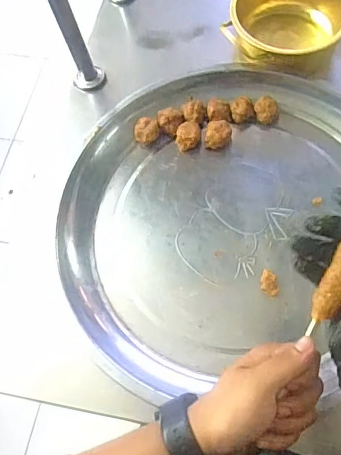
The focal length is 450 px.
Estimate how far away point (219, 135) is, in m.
0.642
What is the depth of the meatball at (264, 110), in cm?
66.3
